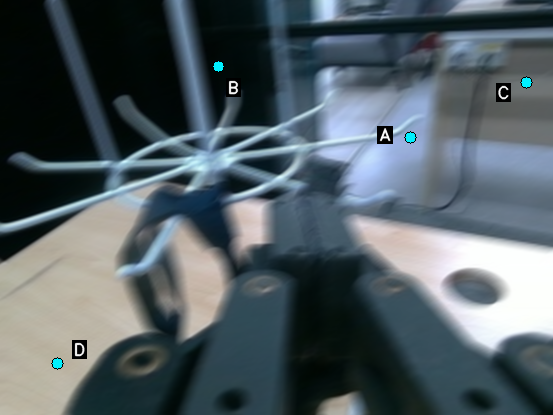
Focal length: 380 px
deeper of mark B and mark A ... Mark A
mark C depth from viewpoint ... 117.9 centimetres
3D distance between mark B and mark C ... 100.1 centimetres
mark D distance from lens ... 34.3 centimetres
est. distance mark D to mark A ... 218.3 centimetres
